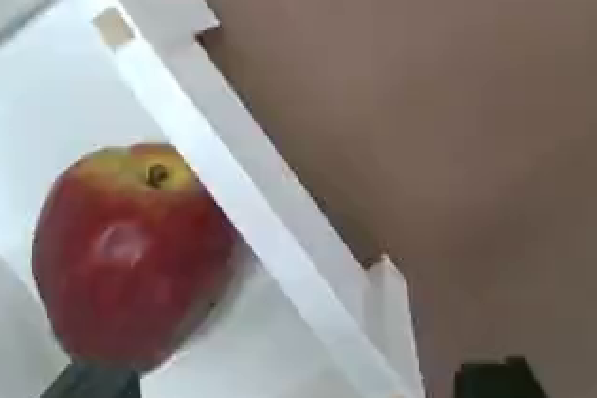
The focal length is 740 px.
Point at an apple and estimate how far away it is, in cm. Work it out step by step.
Location: (131, 254)
Edges: (64, 172), (186, 338)
Span in pixels = sqrt((186 - 64)^2 + (338 - 172)^2) = 206 px
Physical span ≈ 7.5 cm
Distance from the camera = focal length * physical span / span in pixels = 740 * 7.5 / 206 = 26.9 cm
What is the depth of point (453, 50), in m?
0.301
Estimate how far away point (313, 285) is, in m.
0.206
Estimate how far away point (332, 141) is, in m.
0.308
